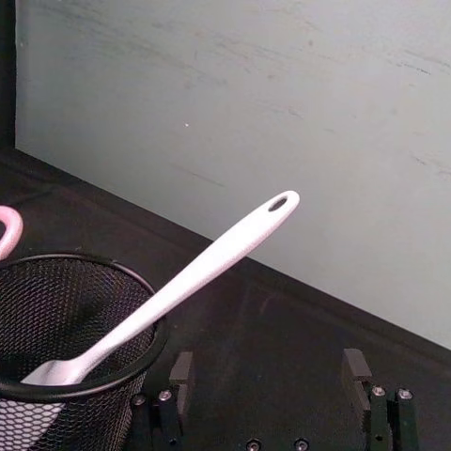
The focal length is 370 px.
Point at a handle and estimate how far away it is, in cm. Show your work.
Location: (240, 240)
Opposite edges: (81, 363), (298, 194)
Size in the image = sqrt((298 - 81)^2 + (363 - 194)^2) = 275 px
Physical size ≈ 13.2 cm
Depth = focal length * physical size / size in the image = 370 * 13.2 / 275 = 17.8 cm
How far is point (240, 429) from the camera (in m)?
0.266
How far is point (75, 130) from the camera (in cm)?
82.5
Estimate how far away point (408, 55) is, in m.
0.585
